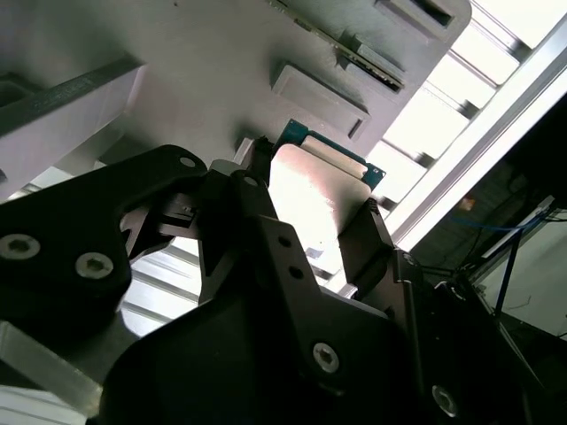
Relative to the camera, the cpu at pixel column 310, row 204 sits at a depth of 0.149 m.
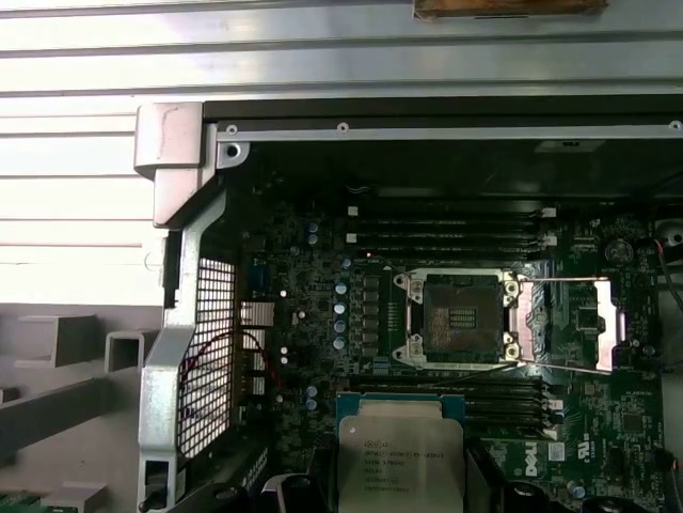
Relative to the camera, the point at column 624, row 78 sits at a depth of 0.339 m.
